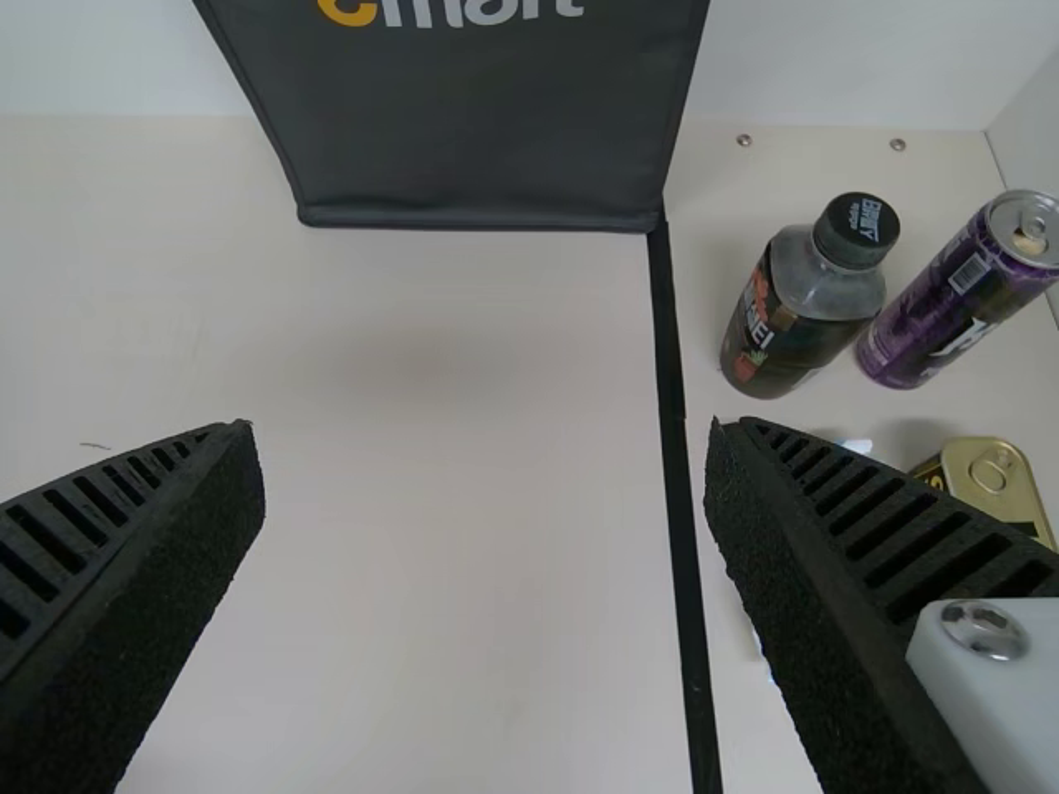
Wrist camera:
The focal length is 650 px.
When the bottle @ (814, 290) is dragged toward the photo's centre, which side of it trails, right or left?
Right
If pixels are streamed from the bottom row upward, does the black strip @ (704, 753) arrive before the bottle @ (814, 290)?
Yes
